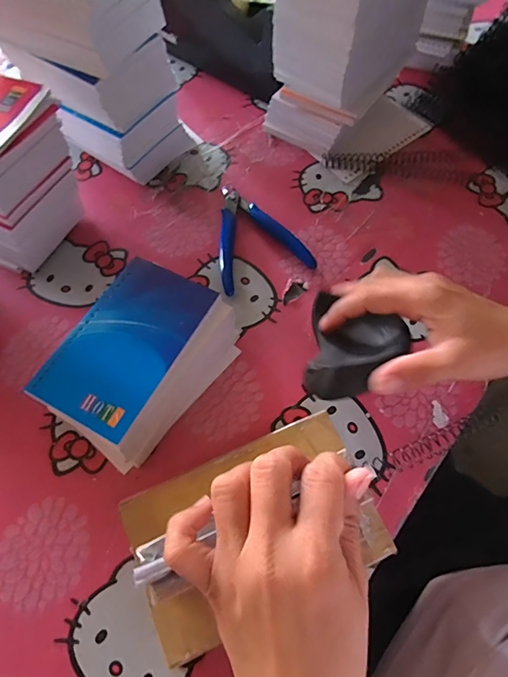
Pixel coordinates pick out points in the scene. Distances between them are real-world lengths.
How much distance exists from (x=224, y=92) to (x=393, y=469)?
17.92 inches

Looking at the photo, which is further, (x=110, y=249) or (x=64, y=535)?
(x=110, y=249)

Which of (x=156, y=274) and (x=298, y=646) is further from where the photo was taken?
(x=156, y=274)

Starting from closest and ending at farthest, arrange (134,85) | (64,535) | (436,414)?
1. (64,535)
2. (436,414)
3. (134,85)

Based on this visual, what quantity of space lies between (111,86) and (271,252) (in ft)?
0.616

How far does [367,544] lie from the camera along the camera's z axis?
27.9cm

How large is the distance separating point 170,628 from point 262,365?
0.187 m

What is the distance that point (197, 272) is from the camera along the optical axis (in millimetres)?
386

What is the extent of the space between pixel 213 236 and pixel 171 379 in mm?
167

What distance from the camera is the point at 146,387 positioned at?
289 millimetres

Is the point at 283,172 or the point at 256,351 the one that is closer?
the point at 256,351

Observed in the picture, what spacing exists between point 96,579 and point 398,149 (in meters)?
0.469

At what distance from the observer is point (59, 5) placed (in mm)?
302

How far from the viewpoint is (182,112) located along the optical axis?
0.484m

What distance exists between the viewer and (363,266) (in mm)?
387

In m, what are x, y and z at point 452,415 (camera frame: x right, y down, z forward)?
(0.154, 0.060, 0.327)

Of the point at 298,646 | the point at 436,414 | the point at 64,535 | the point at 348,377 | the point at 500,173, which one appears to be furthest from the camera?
the point at 500,173

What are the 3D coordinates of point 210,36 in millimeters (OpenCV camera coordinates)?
(-48, -341, 473)

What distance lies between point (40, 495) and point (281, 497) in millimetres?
206

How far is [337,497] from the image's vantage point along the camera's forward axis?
0.627ft

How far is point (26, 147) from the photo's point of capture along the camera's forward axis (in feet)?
1.039

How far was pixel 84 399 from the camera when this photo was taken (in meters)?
0.285

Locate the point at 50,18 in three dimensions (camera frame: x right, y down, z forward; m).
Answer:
(-0.152, -0.239, 0.313)
